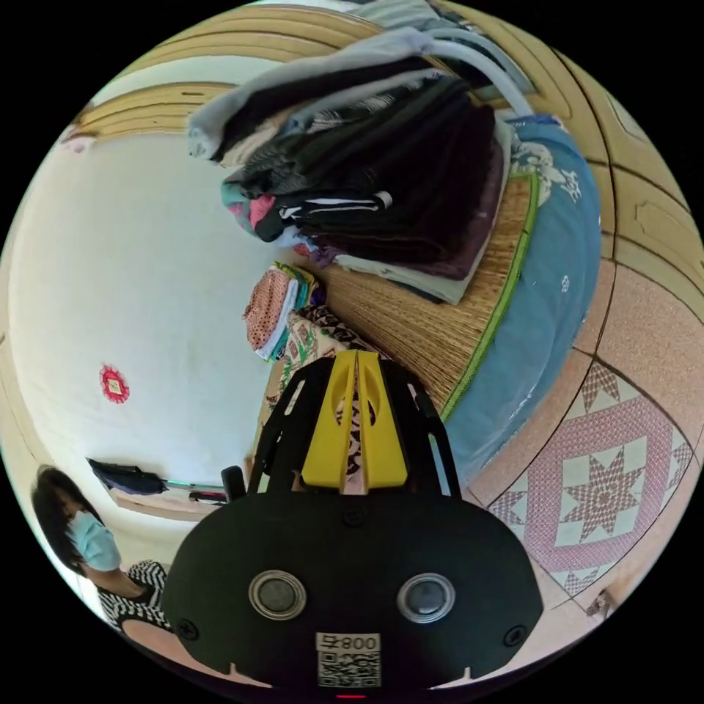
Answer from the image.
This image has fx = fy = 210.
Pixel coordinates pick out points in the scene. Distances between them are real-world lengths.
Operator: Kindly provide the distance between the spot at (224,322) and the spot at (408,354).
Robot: 129.9 cm.
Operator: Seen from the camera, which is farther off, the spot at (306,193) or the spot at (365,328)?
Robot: The spot at (365,328).
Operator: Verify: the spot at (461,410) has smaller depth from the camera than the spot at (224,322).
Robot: Yep.
